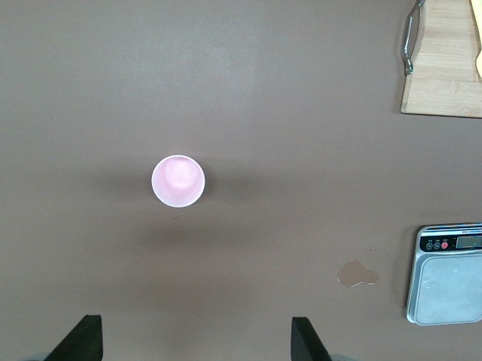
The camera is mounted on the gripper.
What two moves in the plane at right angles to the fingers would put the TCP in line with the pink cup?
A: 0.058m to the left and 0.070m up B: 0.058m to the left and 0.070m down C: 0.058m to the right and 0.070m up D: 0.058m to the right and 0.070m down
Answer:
A
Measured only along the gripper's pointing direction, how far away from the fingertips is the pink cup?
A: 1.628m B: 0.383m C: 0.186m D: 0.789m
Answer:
B
